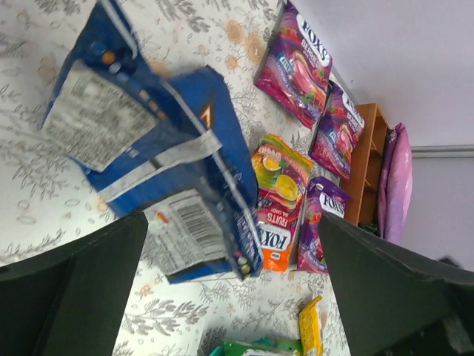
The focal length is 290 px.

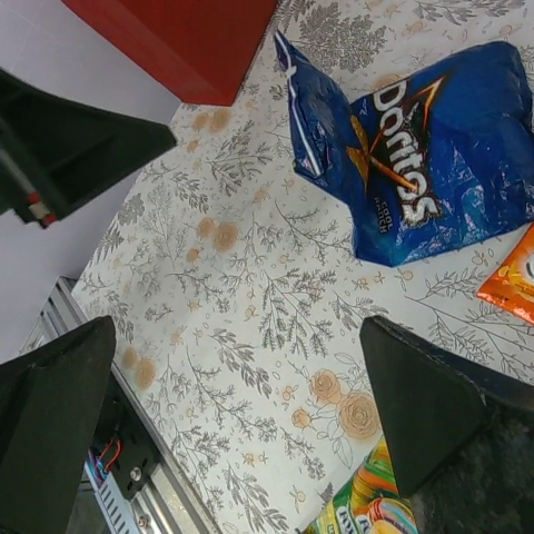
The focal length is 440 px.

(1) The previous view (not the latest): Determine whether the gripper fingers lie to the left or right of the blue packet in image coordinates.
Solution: right
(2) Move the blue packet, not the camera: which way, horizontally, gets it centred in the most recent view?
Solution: left
